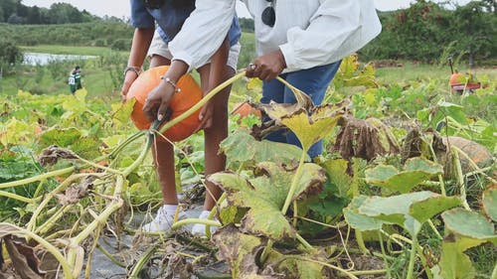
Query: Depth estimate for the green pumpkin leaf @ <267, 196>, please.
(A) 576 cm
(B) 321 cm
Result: (B)
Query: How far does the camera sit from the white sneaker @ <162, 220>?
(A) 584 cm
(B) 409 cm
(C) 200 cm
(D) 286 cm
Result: (B)
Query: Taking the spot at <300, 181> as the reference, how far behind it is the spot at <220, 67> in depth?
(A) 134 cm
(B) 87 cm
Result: (B)
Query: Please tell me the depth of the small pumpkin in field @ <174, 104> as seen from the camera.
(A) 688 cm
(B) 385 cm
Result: (B)
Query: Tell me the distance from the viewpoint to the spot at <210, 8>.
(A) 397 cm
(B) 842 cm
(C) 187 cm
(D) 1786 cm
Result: (A)
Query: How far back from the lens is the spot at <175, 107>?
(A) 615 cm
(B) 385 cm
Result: (B)
